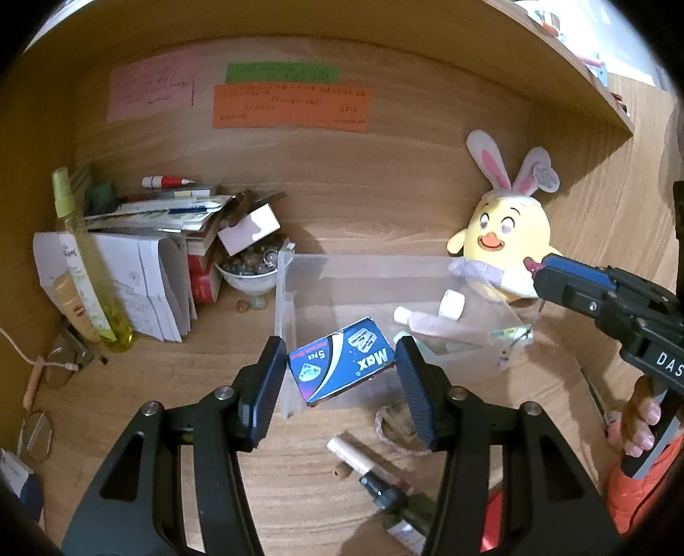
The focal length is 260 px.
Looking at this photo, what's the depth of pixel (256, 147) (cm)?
30.8
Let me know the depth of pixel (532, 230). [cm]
30.4
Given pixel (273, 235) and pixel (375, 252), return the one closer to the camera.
pixel (273, 235)
